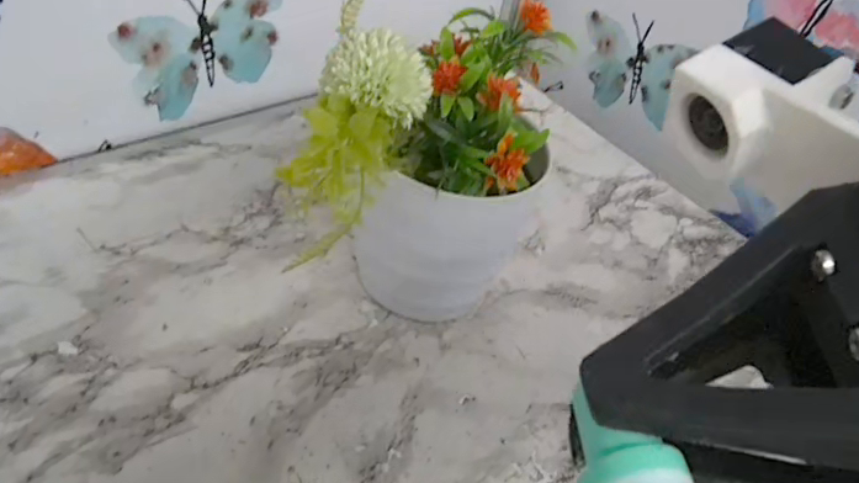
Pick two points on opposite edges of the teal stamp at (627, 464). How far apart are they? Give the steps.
Real size ≈ 2.1 cm
Opposite edges: (581, 468), (684, 461)
Size in the image = √((684 − 581)² + (468 − 461)²) = 103 px
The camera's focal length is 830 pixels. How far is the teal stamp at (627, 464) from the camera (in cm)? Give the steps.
Depth = focal length × real size ÷ size in the image = 830 × 2.1 ÷ 103 = 16.9 cm
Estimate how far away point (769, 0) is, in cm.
75.6
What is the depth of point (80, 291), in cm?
50.4
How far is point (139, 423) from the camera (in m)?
0.45
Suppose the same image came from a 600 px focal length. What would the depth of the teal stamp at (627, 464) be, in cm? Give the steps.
Depth = focal length × real size ÷ size in the image = 600 × 2.1 ÷ 103 = 12.2 cm
